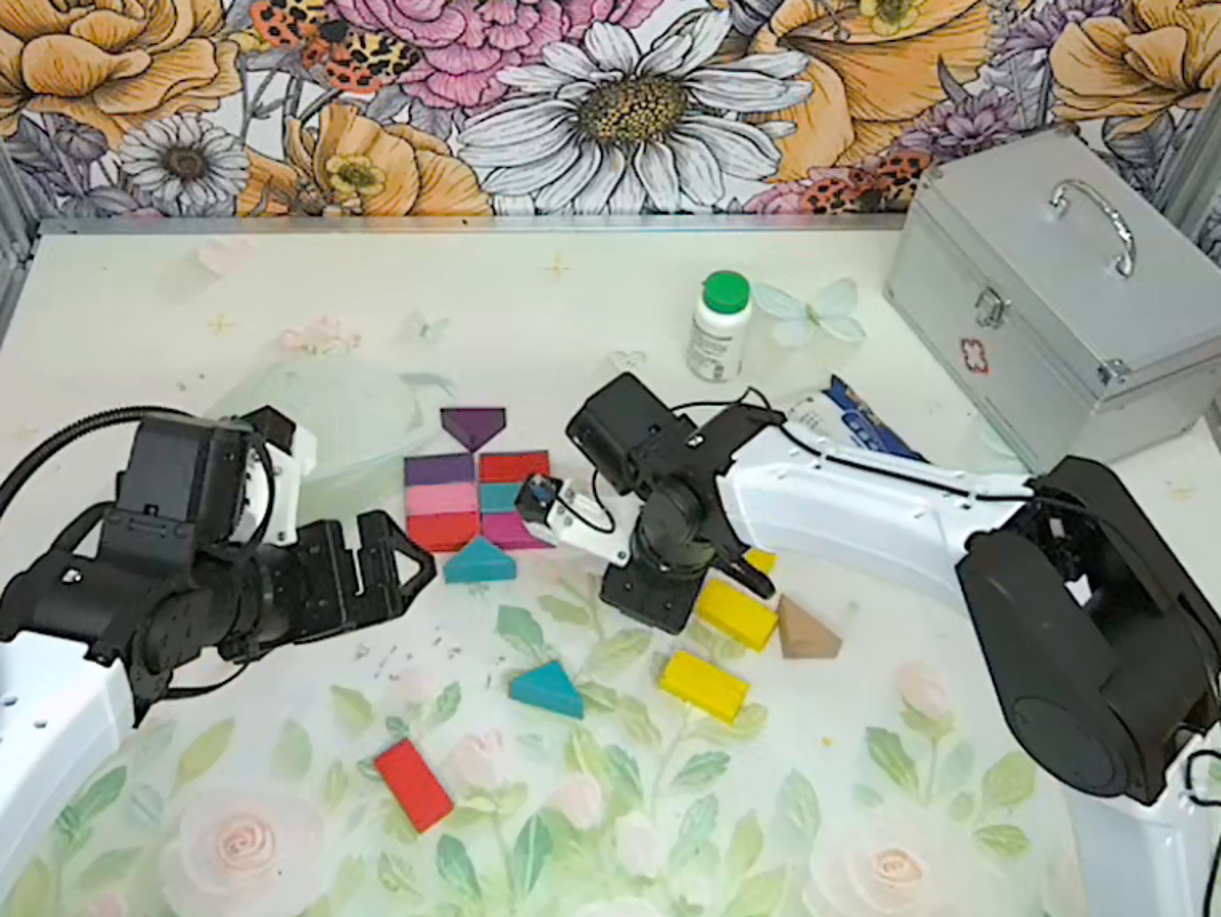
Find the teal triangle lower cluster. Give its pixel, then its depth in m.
(478, 561), 0.974 m
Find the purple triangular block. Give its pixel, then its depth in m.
(471, 425), 1.059 m
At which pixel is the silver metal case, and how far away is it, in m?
(1061, 286), 0.993 m
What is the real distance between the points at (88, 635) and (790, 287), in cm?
80.1
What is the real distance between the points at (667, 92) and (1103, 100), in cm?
41.8
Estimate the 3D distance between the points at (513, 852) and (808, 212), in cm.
72.1
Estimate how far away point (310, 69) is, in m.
1.133
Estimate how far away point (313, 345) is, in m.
1.146
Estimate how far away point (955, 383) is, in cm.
111.2
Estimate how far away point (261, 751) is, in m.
0.896
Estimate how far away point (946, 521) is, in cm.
57.7
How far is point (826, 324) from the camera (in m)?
1.165
